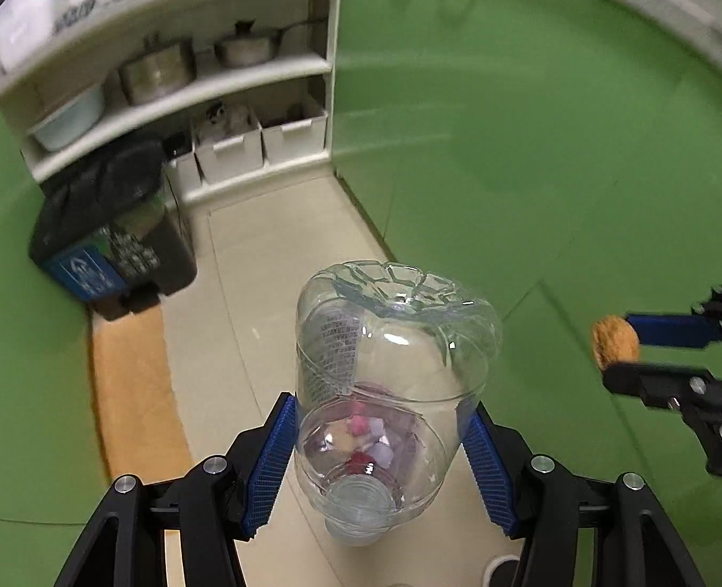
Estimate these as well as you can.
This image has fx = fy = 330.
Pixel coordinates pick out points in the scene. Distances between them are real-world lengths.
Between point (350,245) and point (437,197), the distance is 41.4 cm.
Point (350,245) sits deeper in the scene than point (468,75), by 57.9 cm.
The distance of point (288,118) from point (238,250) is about 57.0 cm.
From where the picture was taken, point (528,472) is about 6.5 cm away.
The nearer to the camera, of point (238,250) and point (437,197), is point (437,197).
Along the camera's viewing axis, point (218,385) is 71.5 cm out.
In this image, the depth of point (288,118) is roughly 109.7 cm.
